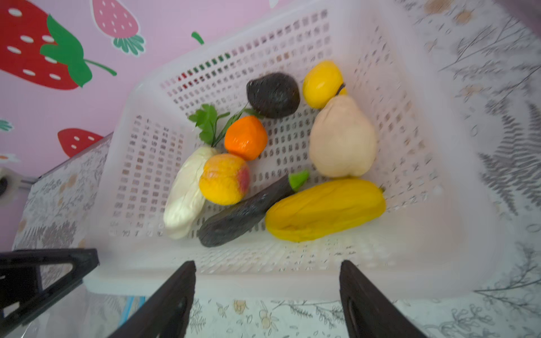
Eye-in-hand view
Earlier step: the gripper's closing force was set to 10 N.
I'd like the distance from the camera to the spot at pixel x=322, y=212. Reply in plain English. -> Close to 187 mm.
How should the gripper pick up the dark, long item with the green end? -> Grip gently across its middle.
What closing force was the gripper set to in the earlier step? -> The gripper's closing force was set to 10 N.
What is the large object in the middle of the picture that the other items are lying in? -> It is a plastic bin with small holes in its bottom.
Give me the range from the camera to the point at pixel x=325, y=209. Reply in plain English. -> Close to 186 mm.
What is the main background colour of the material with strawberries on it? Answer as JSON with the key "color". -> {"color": "pink"}
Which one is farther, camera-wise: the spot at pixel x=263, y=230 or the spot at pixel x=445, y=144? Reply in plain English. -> The spot at pixel x=263, y=230 is further.
